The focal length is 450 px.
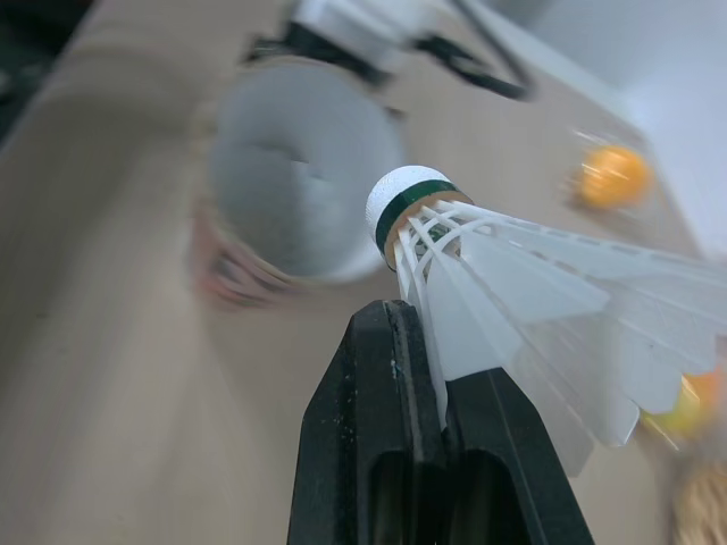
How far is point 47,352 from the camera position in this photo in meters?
0.19

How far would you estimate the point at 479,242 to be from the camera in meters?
0.09

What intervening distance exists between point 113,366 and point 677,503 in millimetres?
408

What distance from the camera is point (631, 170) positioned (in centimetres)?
46.9

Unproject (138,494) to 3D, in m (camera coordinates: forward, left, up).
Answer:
(0.179, 0.092, -0.090)

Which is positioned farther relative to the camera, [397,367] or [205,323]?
[205,323]

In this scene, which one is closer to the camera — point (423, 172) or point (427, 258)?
point (427, 258)

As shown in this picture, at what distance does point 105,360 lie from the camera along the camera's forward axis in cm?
19.6

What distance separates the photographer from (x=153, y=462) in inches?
7.35

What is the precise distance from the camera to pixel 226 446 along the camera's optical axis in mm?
204

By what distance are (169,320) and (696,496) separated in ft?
1.30

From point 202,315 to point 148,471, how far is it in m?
0.08

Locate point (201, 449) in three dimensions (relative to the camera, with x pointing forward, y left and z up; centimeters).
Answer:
(19.9, 7.3, -8.0)

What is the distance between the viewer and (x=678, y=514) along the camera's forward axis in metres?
0.33

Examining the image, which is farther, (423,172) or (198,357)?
(198,357)

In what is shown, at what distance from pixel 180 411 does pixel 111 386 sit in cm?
3.1

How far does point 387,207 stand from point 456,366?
0.172 ft

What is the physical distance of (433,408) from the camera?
0.06 m

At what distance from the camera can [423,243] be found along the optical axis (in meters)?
0.10

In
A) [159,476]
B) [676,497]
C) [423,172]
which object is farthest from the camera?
[676,497]

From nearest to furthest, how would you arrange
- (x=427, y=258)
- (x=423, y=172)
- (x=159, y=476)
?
(x=427, y=258)
(x=423, y=172)
(x=159, y=476)

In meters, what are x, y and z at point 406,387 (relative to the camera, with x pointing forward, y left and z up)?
(0.063, -0.006, -0.016)
